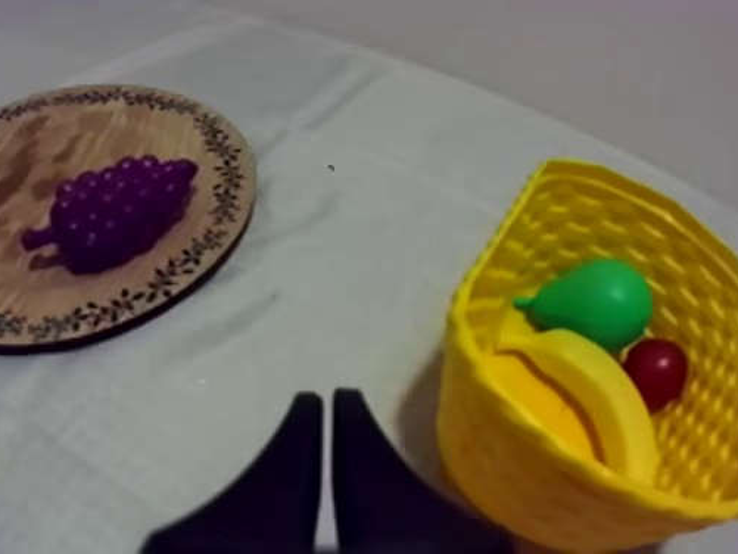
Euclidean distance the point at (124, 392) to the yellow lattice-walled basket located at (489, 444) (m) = 0.197
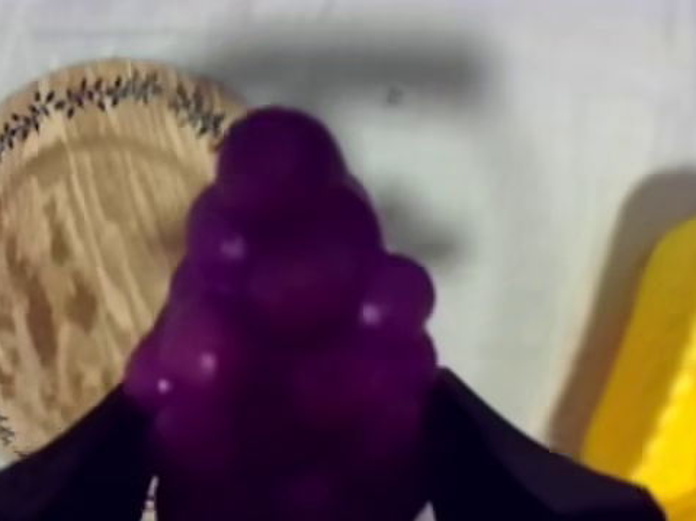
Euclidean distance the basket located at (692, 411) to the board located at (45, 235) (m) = 0.445
